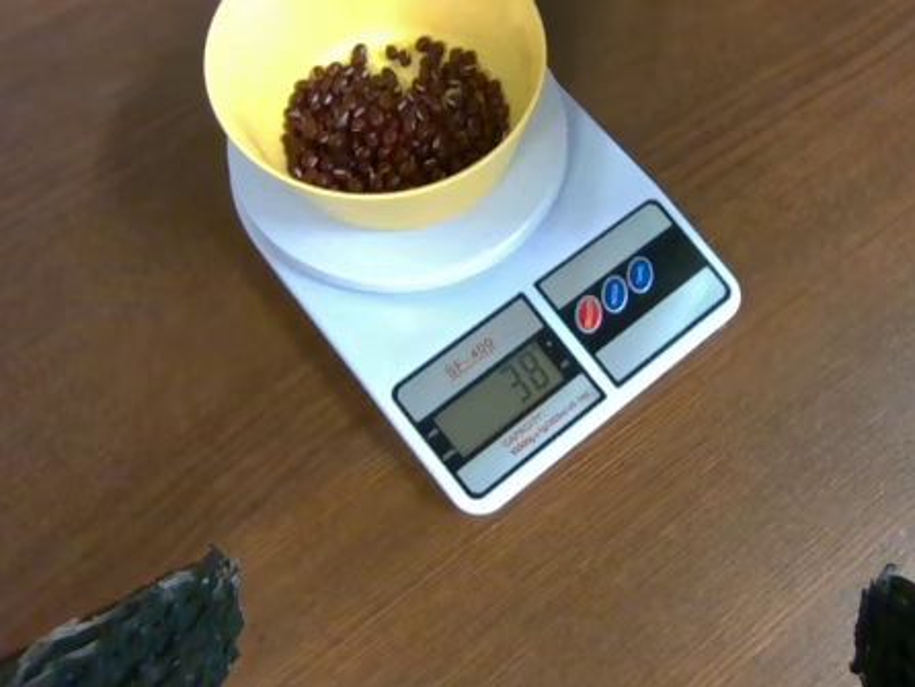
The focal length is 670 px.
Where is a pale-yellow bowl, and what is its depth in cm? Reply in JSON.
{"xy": [273, 37], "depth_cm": 25.5}
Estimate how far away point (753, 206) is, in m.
0.320
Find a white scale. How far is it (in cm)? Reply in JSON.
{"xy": [505, 318], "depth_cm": 27.5}
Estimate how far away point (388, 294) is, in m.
0.270
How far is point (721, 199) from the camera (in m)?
0.320
